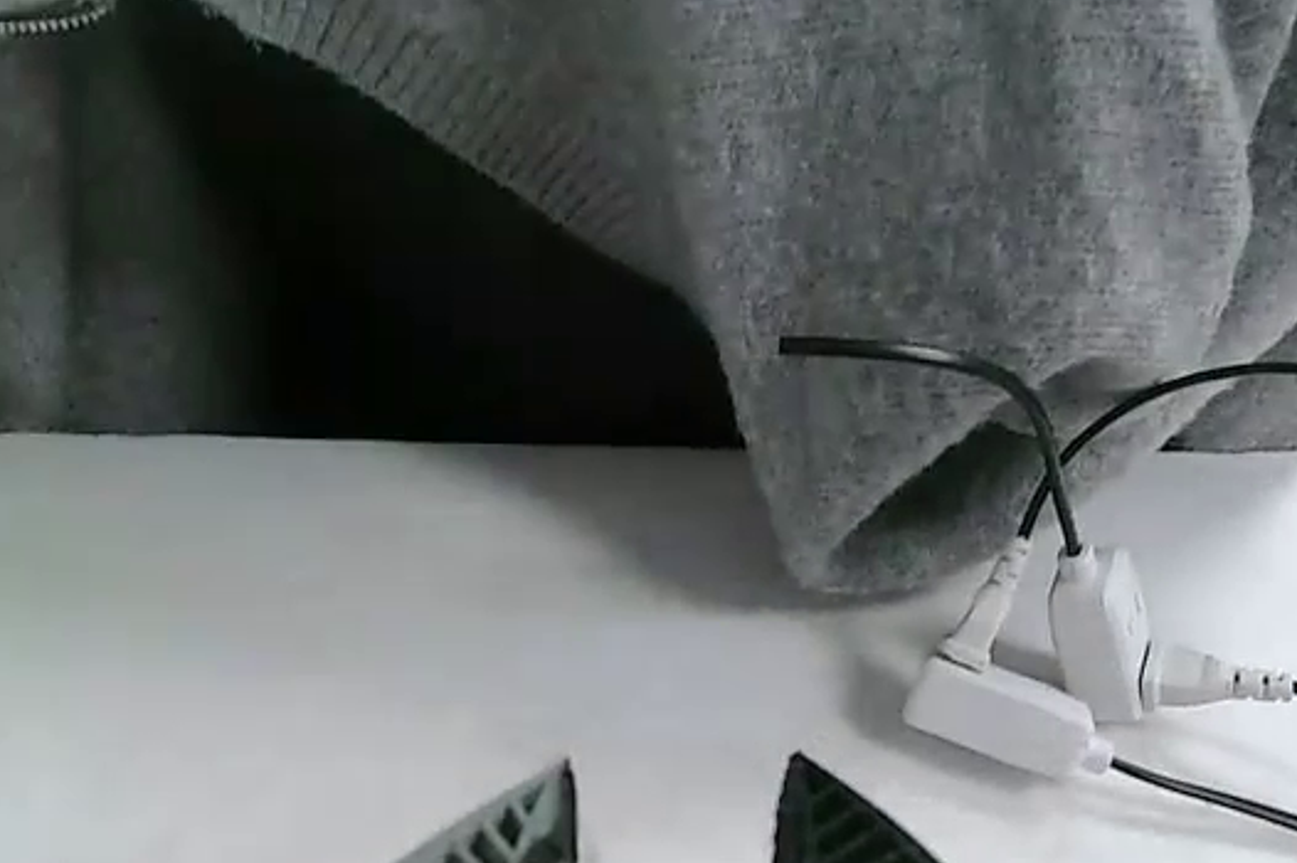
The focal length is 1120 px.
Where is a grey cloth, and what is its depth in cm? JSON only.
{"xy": [1093, 188], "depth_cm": 26.1}
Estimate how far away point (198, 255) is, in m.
0.41
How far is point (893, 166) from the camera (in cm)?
27.3
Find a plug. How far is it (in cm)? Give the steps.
Position in the image: (990, 711)
Opposite edges: (918, 683), (1111, 757)
Size in pixels = √((1111 - 918)² + (757 - 683)²) = 207 px
Real size ≈ 4.9 cm
Distance from the camera = focal length × real size / size in pixels = 1120 × 4.9 / 207 = 26.5 cm
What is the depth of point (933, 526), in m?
0.32
